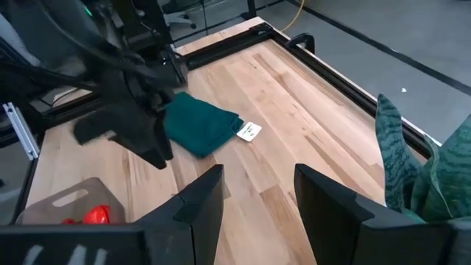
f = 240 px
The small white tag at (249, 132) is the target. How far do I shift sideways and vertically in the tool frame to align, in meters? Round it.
0.01 meters right; 0.12 meters down

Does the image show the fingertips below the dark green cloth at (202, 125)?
Yes

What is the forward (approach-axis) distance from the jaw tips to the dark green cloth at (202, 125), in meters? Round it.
0.42 meters

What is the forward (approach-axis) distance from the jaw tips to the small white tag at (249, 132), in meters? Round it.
0.39 meters

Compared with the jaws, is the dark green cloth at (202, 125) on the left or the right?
Left

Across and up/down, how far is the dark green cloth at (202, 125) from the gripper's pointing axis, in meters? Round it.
0.10 meters left; 0.12 meters down

